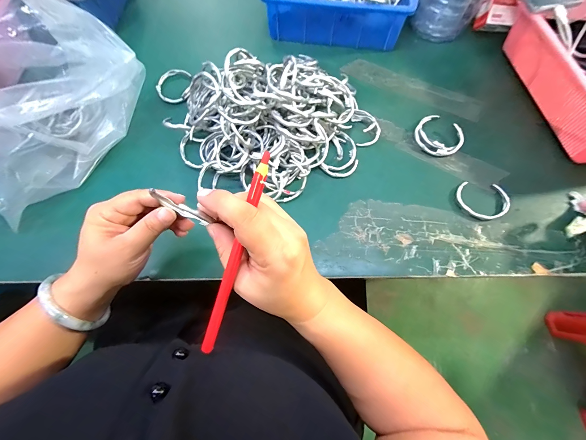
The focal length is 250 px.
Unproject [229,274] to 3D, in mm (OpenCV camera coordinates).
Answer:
(-47, 41, 189)

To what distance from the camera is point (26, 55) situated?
0.337 meters

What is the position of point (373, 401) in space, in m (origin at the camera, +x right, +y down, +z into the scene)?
(0.072, 0.162, 0.226)

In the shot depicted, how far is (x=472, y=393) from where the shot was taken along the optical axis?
89.5 cm

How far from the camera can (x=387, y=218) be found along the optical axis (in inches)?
13.41

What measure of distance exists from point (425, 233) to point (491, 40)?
38.9cm

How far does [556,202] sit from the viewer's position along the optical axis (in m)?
0.346

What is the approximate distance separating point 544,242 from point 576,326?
931 millimetres

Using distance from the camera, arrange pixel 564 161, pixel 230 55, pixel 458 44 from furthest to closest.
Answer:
pixel 458 44
pixel 564 161
pixel 230 55

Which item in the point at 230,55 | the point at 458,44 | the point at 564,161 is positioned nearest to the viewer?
the point at 230,55

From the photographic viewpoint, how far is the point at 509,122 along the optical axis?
1.269 feet

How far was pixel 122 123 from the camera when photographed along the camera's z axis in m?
0.355

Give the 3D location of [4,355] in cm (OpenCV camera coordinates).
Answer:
(-25.8, 12.1, 22.7)

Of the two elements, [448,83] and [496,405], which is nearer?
[448,83]

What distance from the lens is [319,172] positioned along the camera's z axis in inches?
14.27

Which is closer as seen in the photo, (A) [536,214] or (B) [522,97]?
(A) [536,214]

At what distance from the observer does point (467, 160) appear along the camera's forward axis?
36.7 cm

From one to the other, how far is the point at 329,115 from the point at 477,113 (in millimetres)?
239

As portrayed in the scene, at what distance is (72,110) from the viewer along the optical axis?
13.53 inches

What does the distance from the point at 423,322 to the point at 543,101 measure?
841mm

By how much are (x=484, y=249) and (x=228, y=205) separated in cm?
33.5

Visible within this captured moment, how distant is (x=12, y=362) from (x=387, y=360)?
336 millimetres

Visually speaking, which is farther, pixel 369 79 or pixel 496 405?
pixel 496 405
